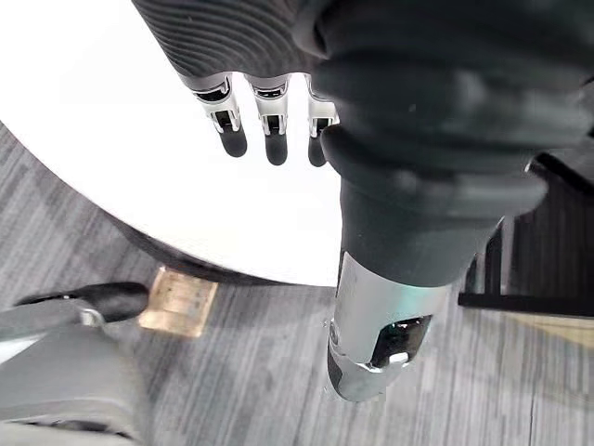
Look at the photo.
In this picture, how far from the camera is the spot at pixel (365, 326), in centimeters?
9.9cm
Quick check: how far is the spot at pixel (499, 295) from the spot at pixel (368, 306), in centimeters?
84.7cm
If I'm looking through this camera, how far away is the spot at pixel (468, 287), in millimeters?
864mm
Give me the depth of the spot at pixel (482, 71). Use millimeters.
47mm
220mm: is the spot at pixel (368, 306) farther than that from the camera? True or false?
false
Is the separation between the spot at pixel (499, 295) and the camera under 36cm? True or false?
false
